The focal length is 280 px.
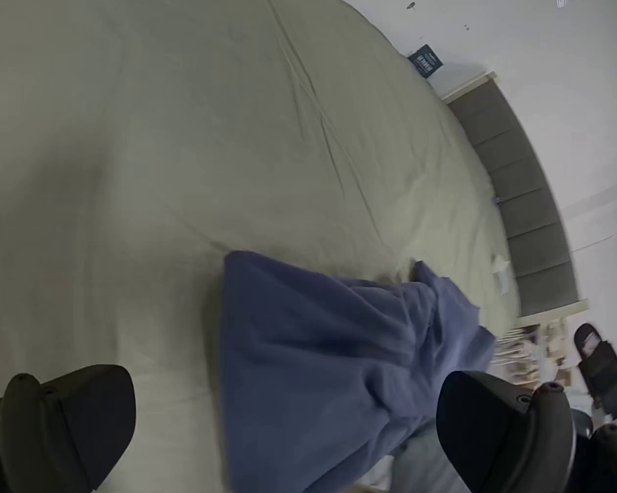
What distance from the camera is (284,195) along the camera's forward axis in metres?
0.218

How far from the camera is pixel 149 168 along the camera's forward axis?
0.147 m

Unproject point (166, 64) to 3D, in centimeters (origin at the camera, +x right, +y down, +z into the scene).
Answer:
(-11.3, -14.9, 17.3)

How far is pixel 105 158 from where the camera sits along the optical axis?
0.129m

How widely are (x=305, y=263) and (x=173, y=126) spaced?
0.463ft

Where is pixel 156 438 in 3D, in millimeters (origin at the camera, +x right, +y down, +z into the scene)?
(-76, 99, 105)

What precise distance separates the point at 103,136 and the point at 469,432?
0.222 metres

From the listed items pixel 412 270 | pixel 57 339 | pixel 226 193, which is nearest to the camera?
pixel 57 339

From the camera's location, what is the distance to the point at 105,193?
0.125m

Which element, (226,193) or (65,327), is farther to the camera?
(226,193)

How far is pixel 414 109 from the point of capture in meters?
0.622

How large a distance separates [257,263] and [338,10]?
80.9 centimetres

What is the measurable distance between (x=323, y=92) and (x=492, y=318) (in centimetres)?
70.1

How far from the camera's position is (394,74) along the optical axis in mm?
638

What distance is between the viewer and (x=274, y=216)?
8.09 inches

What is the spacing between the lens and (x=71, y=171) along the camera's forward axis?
0.113 meters

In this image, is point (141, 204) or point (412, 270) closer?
point (141, 204)

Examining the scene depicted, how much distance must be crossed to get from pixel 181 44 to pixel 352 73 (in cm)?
32.1

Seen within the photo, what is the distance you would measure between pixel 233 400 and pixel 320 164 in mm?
218

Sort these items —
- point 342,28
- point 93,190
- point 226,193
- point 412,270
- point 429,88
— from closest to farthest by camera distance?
point 93,190 < point 226,193 < point 412,270 < point 342,28 < point 429,88

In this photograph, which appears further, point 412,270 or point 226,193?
point 412,270

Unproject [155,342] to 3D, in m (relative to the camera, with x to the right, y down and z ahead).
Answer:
(-0.079, 0.051, 0.124)

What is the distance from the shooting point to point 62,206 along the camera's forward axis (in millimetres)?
106
